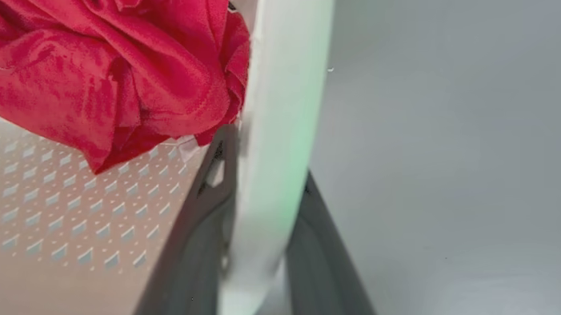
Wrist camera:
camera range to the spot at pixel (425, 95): 25.2 cm.
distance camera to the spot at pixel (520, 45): 23.3 cm.
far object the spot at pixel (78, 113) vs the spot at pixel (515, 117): The spot at pixel (515, 117).
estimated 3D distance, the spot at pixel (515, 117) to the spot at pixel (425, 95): 5.8 cm.
